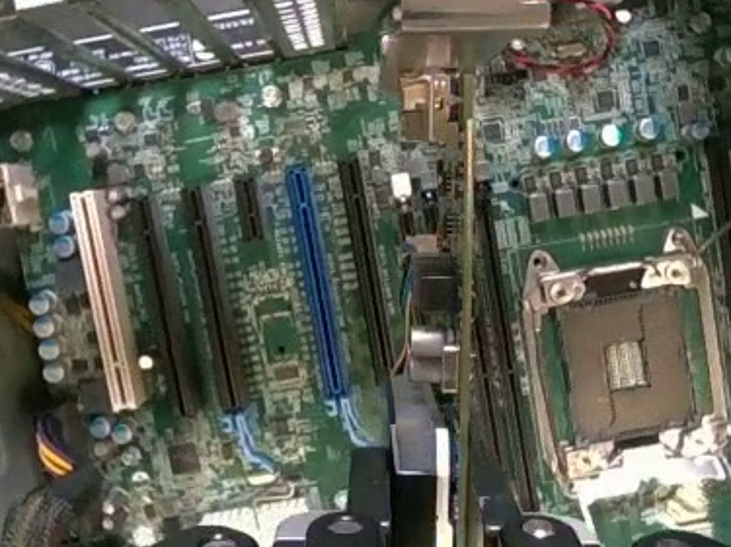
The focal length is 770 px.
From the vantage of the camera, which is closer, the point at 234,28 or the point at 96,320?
the point at 234,28

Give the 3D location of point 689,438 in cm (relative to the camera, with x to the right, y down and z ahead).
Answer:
(13.0, 6.7, 30.8)

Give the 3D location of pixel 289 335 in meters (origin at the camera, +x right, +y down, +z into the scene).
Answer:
(-0.030, 0.025, 0.308)

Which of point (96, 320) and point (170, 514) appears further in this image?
point (170, 514)

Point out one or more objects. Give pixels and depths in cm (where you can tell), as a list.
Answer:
- empty processor socket [630, 359]: 30.8 cm
- gpu [464, 275]

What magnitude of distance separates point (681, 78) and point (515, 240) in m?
0.091

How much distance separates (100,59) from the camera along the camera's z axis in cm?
25.1

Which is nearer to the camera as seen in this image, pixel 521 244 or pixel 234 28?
pixel 234 28

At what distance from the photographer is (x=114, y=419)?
1.009ft

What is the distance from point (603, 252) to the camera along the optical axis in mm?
305

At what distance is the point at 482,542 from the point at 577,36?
23.4 cm

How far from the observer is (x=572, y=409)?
0.308 m

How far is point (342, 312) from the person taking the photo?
0.307 metres

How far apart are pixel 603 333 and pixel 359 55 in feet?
0.481

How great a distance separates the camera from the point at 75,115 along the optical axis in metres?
0.301

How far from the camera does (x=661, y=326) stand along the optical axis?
0.306m

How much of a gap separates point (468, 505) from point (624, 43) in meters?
0.225

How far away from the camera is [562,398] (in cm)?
30.9
